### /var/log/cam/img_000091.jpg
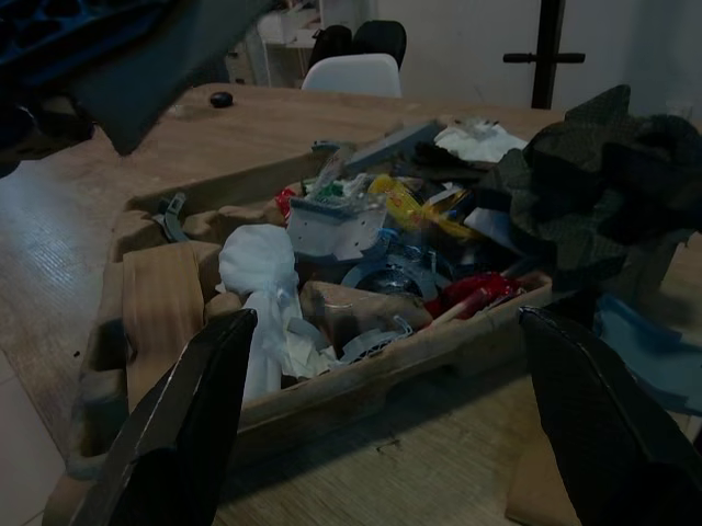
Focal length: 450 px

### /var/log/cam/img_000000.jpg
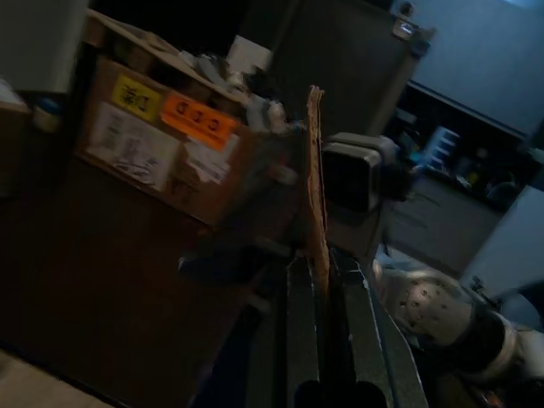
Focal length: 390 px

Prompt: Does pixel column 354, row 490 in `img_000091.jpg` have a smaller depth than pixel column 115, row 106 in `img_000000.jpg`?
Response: Yes

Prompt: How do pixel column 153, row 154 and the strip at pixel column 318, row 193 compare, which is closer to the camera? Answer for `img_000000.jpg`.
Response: The strip at pixel column 318, row 193

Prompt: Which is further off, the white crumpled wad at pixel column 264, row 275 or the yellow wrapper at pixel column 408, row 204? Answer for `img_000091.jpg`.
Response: The yellow wrapper

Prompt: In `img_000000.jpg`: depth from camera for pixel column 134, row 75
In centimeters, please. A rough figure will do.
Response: 65 cm

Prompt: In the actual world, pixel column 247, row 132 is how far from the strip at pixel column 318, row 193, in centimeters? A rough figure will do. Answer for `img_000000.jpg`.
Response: 56 cm

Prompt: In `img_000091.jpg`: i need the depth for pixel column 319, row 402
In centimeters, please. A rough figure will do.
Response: 17 cm

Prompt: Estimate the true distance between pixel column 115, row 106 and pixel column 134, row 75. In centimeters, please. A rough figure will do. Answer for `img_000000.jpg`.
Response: 6 cm

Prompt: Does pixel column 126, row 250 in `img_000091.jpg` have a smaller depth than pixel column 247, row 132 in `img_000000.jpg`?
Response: Yes

